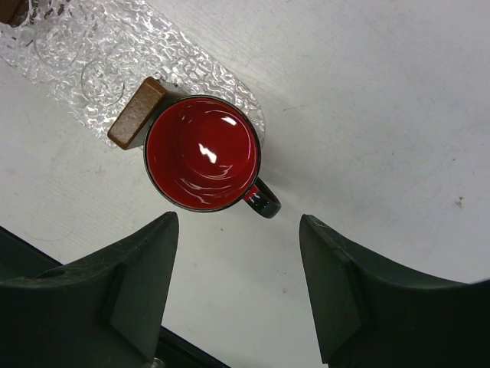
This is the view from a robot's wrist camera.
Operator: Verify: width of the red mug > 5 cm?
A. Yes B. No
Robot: A.
